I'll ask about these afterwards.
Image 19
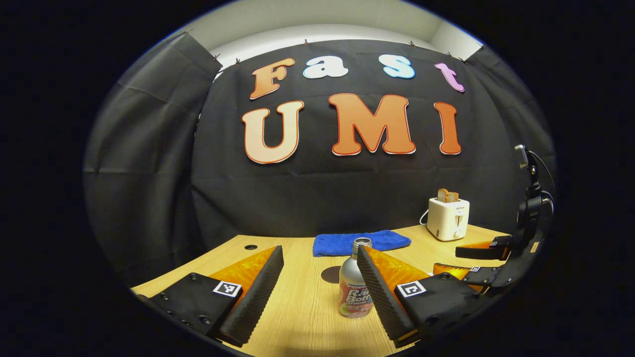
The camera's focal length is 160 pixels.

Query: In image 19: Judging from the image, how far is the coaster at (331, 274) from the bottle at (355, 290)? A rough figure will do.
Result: ~8 inches.
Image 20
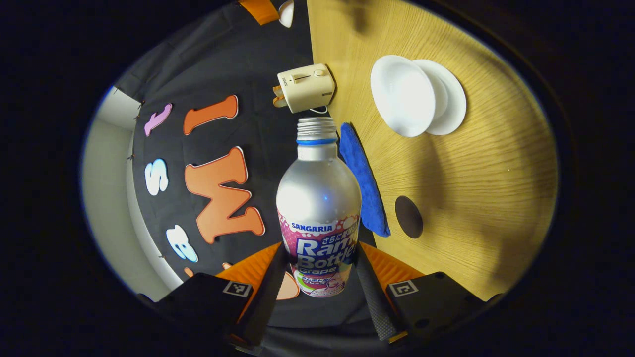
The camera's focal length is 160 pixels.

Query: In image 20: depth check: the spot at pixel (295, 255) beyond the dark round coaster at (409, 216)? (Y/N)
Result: N.
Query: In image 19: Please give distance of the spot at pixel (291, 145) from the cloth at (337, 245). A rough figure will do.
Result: ~19 inches.
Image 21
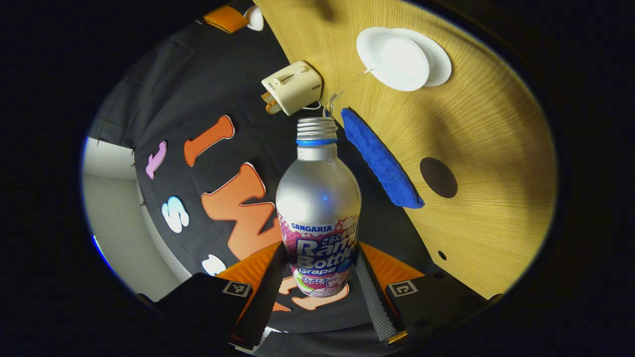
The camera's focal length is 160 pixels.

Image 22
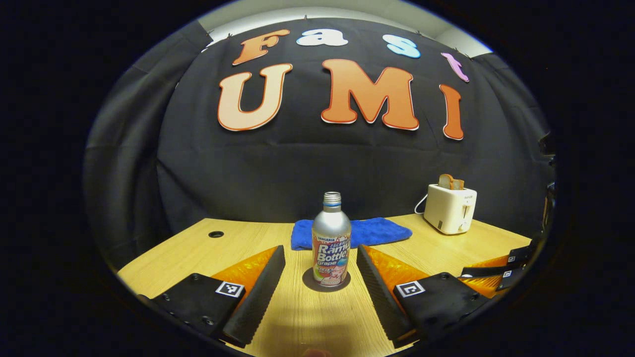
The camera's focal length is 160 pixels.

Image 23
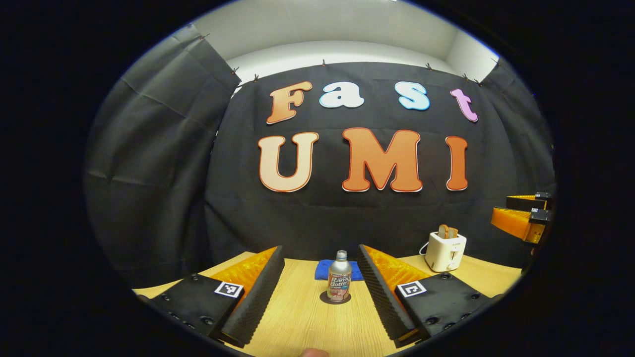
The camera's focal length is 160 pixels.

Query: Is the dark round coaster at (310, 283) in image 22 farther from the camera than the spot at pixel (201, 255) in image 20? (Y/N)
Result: N.
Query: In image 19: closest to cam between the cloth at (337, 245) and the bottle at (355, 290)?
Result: The bottle.
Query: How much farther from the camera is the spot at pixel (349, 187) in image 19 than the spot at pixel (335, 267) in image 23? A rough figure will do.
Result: 11 inches.
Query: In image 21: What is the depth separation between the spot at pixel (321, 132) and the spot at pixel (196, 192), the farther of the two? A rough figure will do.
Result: ~20 inches.
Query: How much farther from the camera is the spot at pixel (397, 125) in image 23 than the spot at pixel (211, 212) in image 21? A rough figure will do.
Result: 4 inches.
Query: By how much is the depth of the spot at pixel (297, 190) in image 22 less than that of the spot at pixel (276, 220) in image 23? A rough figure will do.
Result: 7 inches.
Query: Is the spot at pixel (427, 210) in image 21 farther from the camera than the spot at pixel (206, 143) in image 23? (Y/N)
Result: N.
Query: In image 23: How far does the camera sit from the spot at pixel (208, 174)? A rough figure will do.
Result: ~28 inches.
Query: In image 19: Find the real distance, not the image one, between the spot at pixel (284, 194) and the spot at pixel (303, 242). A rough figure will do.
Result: ~9 inches.
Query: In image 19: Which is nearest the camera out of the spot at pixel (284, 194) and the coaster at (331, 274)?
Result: The coaster at (331, 274).
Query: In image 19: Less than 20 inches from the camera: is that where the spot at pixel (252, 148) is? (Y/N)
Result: N.
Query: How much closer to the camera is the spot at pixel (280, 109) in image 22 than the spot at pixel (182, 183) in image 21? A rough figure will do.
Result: 5 inches.
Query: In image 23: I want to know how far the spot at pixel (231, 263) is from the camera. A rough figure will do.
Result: ~21 inches.
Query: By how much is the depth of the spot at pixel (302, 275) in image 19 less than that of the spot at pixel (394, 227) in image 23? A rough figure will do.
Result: 10 inches.
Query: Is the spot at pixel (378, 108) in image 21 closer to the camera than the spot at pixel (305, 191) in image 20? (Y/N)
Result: N.
